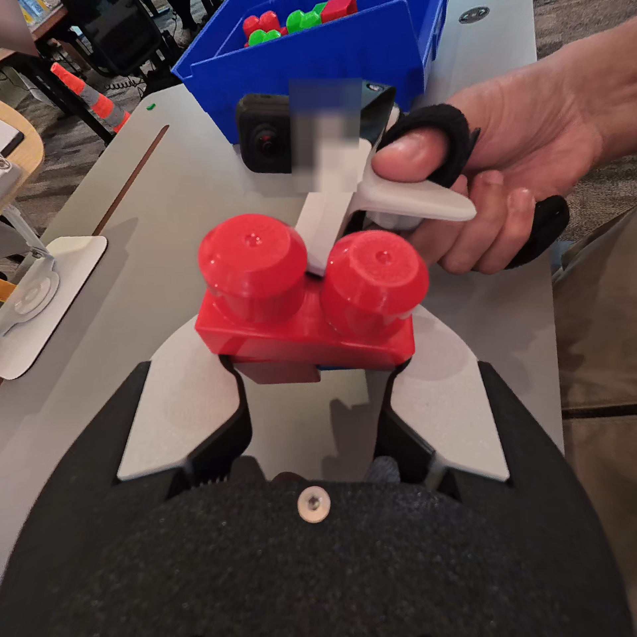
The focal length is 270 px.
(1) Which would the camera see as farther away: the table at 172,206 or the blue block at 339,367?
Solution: The table is further.
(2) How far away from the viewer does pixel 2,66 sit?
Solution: Looks like 187.5 centimeters.
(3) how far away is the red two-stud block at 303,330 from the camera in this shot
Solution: Around 7.5 centimeters.
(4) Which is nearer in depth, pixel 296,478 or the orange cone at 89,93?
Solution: Should be pixel 296,478.
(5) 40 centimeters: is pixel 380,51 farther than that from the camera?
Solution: no
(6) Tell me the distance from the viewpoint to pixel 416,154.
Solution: The depth is 10.1 centimeters.
